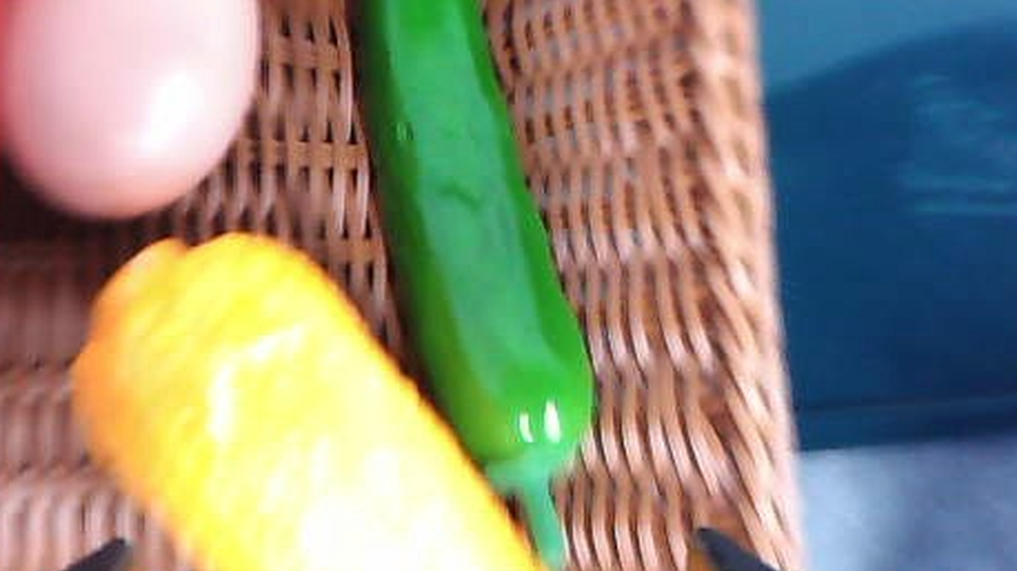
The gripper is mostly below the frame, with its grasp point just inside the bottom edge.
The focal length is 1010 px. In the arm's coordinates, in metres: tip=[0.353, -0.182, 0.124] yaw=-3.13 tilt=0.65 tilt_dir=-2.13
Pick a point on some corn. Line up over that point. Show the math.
Corn: at (356, 532)
Going straight down, the gripper lands at: (328, 548)
Offset right in the image ≈ 0.004 m
Offset up in the image ≈ 0.002 m
Image right, in the arm's axes = (cos(yaw), sin(yaw)) = (cos(-3.13), sin(-3.13)) = (-1.000, -0.012)
Image up, in the arm's axes = (-sin(yaw), cos(yaw)) = (0.012, -1.000)
Move = offset right × image right + offset up × image up = 0.004 × (-1.000, -0.012) + 0.002 × (0.012, -1.000) = (-0.004, -0.002) m
Target = tip + move = (0.353, -0.182) + (-0.004, -0.002) = (0.349, -0.184) m
Length of the move = √((-0.004)² + (-0.002)²) = 0.004 m
Lined up already (within 0.02 m)? 0.004 < 0.02, so yes
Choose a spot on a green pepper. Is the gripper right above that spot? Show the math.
Green pepper: at (469, 209)
Going straight down, the gripper lands at: (328, 548)
Offset right in the image ≈ 0.032 m
Offset up in the image ≈ 0.062 m
Image right, in the arm's axes = (cos(yaw), sin(yaw)) = (cos(-3.13), sin(-3.13)) = (-1.000, -0.012)
Image up, in the arm's axes = (-sin(yaw), cos(yaw)) = (0.012, -1.000)
Move = offset right × image right + offset up × image up = 0.032 × (-1.000, -0.012) + 0.062 × (0.012, -1.000) = (-0.031, -0.062) m
Target = tip + move = (0.353, -0.182) + (-0.031, -0.062) = (0.322, -0.244) m
Length of the move = √((-0.031)² + (-0.062)²) = 0.069 m
Lined up (within 0.02 m)? 0.069 ≥ 0.02, so no
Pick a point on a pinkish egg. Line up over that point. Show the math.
Pinkish egg: at (127, 43)
Going straight down, the gripper lands at: (328, 548)
Offset right in the image ≈ -0.033 m
Offset up in the image ≈ 0.079 m
Image right, in the arm's axes = (cos(yaw), sin(yaw)) = (cos(-3.13), sin(-3.13)) = (-1.000, -0.012)
Image up, in the arm's axes = (-sin(yaw), cos(yaw)) = (0.012, -1.000)
Move = offset right × image right + offset up × image up = -0.033 × (-1.000, -0.012) + 0.079 × (0.012, -1.000) = (0.034, -0.079) m
Target = tip + move = (0.353, -0.182) + (0.034, -0.079) = (0.387, -0.261) m
Length of the move = √(0.034² + (-0.079)²) = 0.086 m
Lined up already (within 0.02 m)? 0.086 ≥ 0.02, so no
